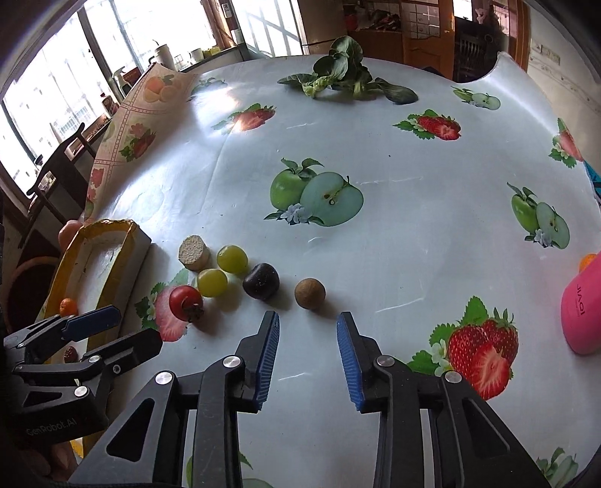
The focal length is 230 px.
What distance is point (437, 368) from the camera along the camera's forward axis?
118 millimetres

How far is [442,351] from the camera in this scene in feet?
0.404

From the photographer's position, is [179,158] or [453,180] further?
[179,158]

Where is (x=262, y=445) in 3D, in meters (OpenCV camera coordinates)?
(-0.029, 0.123, 0.113)

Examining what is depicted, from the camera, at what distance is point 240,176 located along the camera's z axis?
0.788 feet

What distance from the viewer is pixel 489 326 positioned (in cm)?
12.0

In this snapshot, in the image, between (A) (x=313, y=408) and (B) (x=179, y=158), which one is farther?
(B) (x=179, y=158)

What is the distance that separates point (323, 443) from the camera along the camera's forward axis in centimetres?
10.9

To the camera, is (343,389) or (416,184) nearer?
(343,389)

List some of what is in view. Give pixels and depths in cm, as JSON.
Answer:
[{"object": "brown nut", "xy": [310, 294], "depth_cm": 15.2}]

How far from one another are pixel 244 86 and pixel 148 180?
23.5cm

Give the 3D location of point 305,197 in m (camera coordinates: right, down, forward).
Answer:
(-0.001, -0.057, 0.212)

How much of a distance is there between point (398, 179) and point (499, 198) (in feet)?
0.372

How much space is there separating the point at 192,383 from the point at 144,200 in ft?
1.042

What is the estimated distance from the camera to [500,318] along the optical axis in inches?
4.73

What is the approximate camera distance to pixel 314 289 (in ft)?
0.499

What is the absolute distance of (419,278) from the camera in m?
0.155
